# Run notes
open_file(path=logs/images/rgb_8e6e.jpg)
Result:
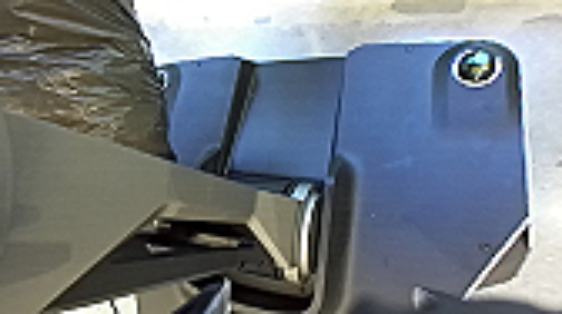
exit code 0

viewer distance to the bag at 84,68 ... 24.9 centimeters
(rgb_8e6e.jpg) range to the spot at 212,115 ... 53.6 centimeters
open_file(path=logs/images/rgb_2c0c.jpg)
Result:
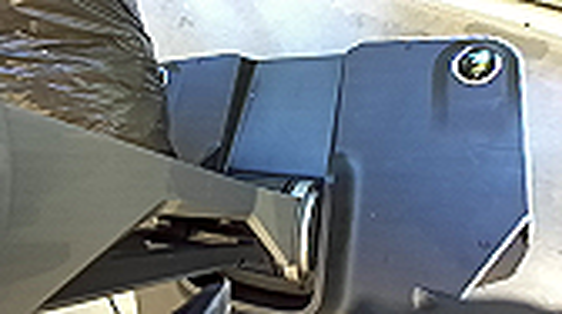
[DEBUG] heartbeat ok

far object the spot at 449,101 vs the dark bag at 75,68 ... The spot at 449,101
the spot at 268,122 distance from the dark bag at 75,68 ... 31.3 centimeters
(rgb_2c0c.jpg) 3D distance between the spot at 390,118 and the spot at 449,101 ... 7.8 centimeters
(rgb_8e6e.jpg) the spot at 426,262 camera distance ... 35.8 centimeters
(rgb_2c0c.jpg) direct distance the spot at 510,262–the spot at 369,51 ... 33.8 centimeters
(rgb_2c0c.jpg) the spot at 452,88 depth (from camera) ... 40.5 centimeters
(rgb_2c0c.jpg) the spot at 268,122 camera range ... 52.6 centimeters
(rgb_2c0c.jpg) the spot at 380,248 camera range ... 38.0 centimeters
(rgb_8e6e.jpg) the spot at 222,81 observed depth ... 55.0 centimeters
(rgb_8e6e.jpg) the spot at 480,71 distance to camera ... 38.4 centimeters
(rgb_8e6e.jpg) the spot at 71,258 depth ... 13.8 centimeters
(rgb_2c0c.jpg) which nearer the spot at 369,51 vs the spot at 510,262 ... The spot at 510,262
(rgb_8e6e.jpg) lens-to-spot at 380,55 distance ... 44.4 centimeters
